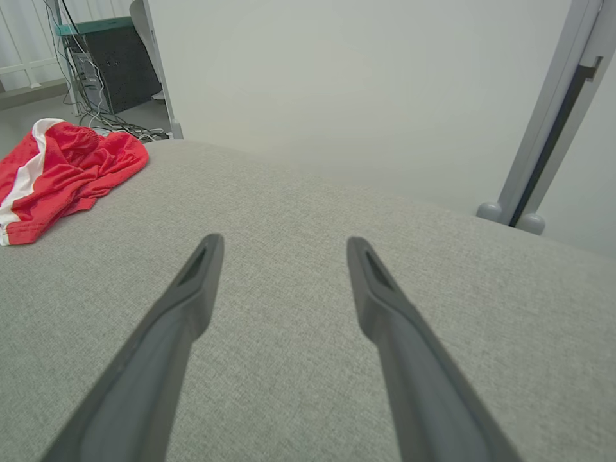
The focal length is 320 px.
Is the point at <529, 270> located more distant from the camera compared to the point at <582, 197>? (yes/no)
No
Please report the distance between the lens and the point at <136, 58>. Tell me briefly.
The depth is 1.898 m.
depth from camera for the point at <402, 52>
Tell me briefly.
Close to 0.558 m.
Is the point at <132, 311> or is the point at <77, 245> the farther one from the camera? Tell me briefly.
The point at <77, 245> lies farther out.
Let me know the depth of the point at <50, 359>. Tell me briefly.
It's 0.207 m away.
